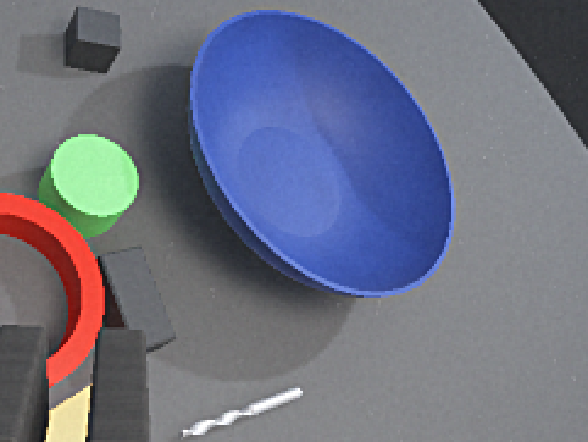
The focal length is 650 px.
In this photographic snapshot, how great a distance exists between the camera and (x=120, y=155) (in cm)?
32.9

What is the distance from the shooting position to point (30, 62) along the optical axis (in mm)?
354

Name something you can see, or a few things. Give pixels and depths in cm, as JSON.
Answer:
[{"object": "block", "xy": [132, 296], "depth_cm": 30.4}]

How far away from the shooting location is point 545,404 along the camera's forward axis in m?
0.496

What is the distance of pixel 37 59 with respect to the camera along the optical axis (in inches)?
14.08

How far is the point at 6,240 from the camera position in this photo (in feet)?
0.991

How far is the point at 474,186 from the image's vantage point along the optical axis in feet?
1.819

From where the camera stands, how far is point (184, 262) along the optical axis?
1.174ft

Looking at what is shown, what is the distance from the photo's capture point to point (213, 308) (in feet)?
1.169
